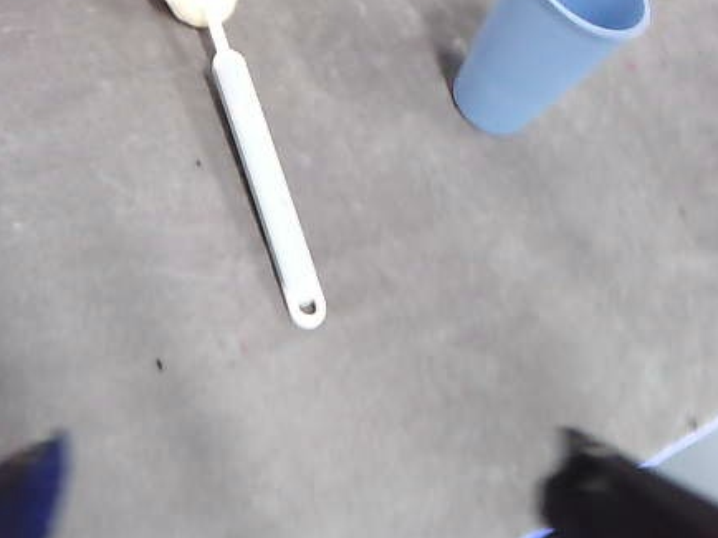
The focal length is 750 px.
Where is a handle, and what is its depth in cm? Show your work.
Position in the image: (280, 224)
Edges: (225, 49), (313, 327)
Span in pixels = sqrt((313 - 225)^2 + (327 - 49)^2) = 292 px
Physical span ≈ 16.6 cm
Distance from the camera = focal length * physical span / span in pixels = 750 * 16.6 / 292 = 42.6 cm
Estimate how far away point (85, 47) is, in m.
0.418
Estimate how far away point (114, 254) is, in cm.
36.8
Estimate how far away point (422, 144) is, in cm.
47.2
